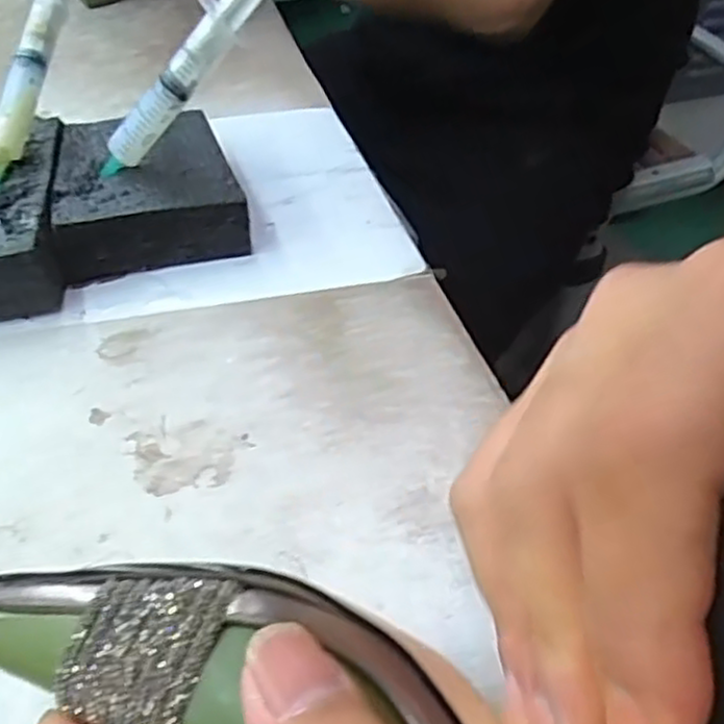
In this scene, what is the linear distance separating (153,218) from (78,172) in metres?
0.056

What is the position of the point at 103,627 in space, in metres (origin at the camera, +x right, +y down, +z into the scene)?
(-0.056, 0.057, 0.160)

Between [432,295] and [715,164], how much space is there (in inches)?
27.50

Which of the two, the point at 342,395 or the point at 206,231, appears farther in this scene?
the point at 206,231

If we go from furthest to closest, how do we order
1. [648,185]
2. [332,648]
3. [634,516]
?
[648,185] → [332,648] → [634,516]

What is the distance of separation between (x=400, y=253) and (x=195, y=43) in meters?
0.129

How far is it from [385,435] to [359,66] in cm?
52.1

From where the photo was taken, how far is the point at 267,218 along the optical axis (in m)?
0.380

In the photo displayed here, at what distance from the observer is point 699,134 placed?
151.1cm

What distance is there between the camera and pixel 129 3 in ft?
1.982

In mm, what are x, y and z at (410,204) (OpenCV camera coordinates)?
(48, -159, 780)

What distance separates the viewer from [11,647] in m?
0.169

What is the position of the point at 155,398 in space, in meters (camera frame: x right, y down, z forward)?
(-0.082, 0.014, 0.295)

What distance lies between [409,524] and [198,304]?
143 millimetres

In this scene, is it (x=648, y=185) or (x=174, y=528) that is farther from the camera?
(x=648, y=185)

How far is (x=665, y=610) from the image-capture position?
12.2 centimetres

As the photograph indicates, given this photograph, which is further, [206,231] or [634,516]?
[206,231]

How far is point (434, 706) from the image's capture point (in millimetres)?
159

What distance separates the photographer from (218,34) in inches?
12.49

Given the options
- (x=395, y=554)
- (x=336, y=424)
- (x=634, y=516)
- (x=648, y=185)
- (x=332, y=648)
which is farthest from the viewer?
(x=648, y=185)

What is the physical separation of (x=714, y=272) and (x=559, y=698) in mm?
82

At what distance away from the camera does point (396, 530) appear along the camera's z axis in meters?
0.255

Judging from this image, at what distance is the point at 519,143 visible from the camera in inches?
29.68
